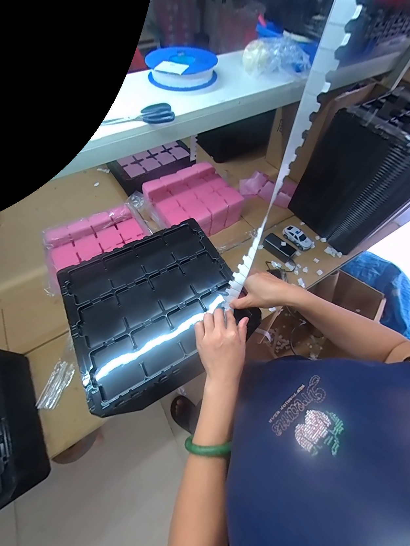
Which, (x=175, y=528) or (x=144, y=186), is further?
(x=144, y=186)

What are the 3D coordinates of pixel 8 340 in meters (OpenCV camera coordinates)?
(-0.605, 0.209, 0.640)

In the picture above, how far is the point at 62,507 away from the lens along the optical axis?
1.014 m

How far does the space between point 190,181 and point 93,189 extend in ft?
1.589

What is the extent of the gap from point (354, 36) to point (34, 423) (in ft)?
4.555

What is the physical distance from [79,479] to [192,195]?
152.9 cm

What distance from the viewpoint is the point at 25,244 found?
0.864 m

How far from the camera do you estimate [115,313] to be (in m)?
0.463

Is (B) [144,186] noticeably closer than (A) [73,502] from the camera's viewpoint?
Yes

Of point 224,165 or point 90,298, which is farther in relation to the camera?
point 224,165

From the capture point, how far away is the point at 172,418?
45.34 inches

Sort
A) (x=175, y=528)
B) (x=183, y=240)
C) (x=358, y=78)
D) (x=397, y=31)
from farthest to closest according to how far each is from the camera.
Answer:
1. (x=358, y=78)
2. (x=397, y=31)
3. (x=183, y=240)
4. (x=175, y=528)

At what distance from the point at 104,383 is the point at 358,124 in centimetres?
90.8

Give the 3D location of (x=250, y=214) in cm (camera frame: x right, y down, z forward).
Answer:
(19.8, -25.2, 90.0)

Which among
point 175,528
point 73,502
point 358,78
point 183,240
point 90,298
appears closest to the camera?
point 175,528

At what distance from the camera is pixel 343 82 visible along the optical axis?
2.634ft

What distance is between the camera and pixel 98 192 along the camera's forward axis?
3.210 feet

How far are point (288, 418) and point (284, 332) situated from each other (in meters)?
1.229

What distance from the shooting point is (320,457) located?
20.3 cm

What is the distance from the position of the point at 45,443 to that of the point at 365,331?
80.0cm

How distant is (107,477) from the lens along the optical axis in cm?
112.4

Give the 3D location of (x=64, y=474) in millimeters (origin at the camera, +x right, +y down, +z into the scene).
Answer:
(-723, 1033, 1065)

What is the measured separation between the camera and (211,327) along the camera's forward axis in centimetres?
38.1
